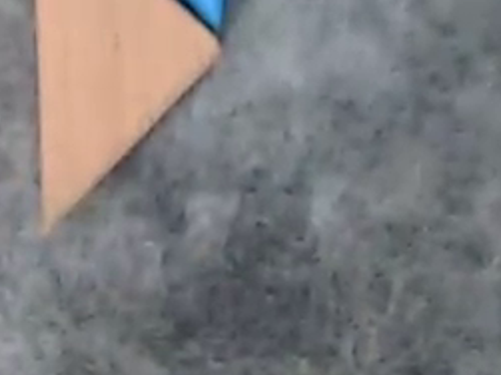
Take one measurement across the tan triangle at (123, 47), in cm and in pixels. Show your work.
Real size ≈ 2.5 cm
Edges: (37, 49), (220, 45)
Size in pixels = sqrt((220 - 37)^2 + (49 - 45)^2) = 183 px
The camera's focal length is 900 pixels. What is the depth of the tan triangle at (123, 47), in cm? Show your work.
Depth = focal length * real size / size in pixels = 900 * 2.5 / 183 = 12.3 cm
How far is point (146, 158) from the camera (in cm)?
13.0
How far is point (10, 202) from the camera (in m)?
0.130
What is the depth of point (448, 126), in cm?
13.1
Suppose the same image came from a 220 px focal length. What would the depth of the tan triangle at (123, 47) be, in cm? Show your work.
Depth = focal length * real size / size in pixels = 220 * 2.5 / 183 = 3.0 cm
